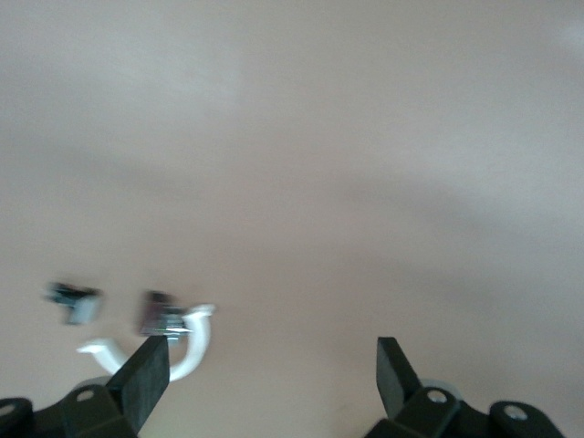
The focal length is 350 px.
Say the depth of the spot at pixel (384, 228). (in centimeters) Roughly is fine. approx. 48 cm
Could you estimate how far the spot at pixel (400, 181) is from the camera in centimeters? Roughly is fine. approx. 47 cm
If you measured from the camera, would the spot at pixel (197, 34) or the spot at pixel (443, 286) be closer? the spot at pixel (197, 34)
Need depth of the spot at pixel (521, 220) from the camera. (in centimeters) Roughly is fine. approx. 48 cm
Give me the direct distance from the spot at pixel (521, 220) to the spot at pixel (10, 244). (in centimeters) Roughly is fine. approx. 71 cm
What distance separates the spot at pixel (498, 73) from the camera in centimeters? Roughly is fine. approx. 43 cm
